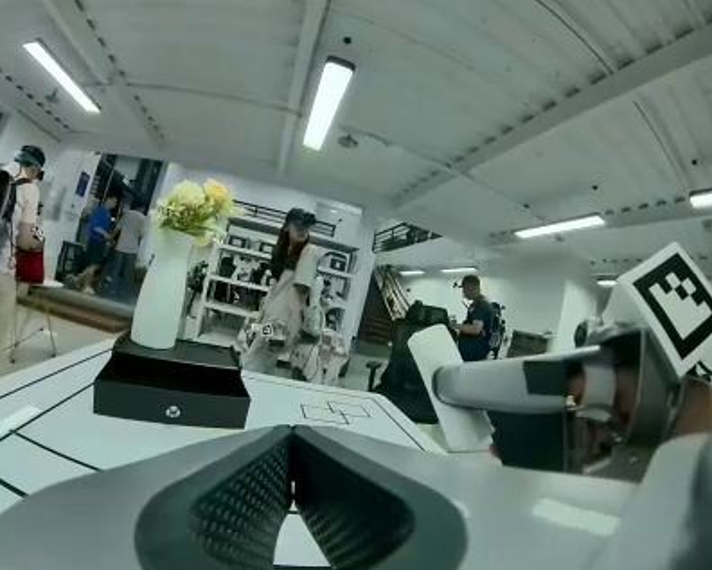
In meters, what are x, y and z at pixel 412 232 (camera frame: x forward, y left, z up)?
(5.415, -1.132, 1.030)

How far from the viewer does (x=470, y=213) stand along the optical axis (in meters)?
4.31

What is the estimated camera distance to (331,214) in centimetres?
444.6

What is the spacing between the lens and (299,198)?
14.294 ft

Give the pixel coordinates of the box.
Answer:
(173, 383)

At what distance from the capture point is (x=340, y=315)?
13.206 feet

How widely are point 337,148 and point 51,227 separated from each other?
185.56 inches

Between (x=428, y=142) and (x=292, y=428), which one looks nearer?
(x=292, y=428)

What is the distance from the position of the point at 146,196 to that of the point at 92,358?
5.65 m

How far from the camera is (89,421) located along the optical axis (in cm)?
22.7

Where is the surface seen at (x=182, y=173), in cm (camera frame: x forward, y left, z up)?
(423.3, 316.6, 217.9)

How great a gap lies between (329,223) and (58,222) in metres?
4.70

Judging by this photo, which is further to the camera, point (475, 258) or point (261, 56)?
point (475, 258)

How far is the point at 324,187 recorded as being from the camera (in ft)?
13.37

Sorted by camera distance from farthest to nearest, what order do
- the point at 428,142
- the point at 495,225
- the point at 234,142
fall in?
the point at 495,225, the point at 234,142, the point at 428,142

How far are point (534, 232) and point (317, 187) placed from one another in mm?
3152

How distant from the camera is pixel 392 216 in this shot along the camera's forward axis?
14.571 feet

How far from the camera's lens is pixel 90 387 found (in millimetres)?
299
